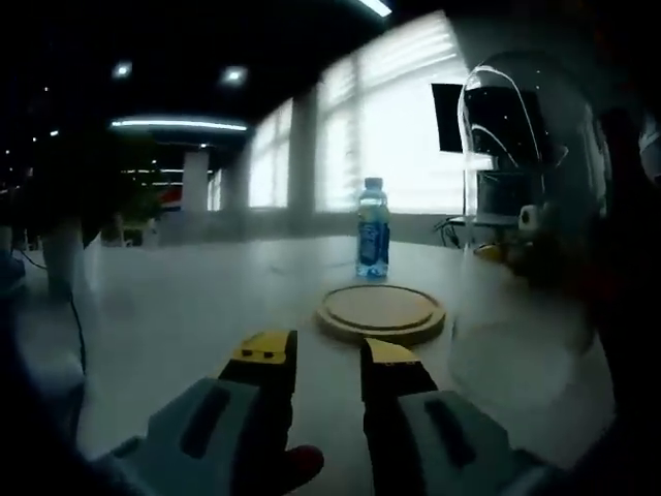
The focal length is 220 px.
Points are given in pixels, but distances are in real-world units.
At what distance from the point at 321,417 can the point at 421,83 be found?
1957mm

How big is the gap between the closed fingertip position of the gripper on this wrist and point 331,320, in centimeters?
11.7

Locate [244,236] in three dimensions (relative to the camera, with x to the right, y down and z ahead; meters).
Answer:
(-0.477, -0.028, 1.054)

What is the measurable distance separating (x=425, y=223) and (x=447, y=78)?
1155 millimetres

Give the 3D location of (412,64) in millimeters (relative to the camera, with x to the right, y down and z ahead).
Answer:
(647, -1513, 1329)

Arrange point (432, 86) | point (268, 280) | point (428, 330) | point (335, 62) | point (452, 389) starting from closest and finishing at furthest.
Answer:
point (452, 389)
point (428, 330)
point (268, 280)
point (432, 86)
point (335, 62)

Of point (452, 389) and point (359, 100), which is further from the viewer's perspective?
point (359, 100)

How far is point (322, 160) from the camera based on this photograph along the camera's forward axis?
2.298m

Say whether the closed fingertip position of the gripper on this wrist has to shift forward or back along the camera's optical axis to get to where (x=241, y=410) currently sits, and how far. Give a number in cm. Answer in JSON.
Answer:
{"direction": "back", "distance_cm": 7.6}

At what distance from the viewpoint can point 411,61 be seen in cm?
132.7

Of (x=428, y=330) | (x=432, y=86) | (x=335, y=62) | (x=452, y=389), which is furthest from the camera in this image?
(x=335, y=62)

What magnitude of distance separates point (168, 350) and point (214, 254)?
23.85 inches

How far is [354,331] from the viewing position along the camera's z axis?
0.209 metres

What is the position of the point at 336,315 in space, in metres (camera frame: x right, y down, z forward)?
(-0.001, 0.086, 0.244)

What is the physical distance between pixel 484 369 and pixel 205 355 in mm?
257

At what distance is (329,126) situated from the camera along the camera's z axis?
2.184m

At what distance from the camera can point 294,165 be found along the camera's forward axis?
271.2 cm

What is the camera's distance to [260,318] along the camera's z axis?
254 mm

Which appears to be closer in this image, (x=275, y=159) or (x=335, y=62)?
(x=335, y=62)

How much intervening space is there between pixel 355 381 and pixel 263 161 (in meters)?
3.838

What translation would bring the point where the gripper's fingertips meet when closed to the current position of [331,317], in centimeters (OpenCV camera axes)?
(-0.4, 3.8, 11.9)

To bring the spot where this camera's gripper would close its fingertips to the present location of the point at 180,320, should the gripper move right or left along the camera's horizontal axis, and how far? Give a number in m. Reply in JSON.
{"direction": "left", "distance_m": 0.196}

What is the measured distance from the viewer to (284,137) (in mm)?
2936

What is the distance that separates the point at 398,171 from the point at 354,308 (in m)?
1.539

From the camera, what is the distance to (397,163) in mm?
1597

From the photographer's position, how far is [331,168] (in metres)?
2.193

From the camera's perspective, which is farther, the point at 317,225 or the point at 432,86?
the point at 317,225
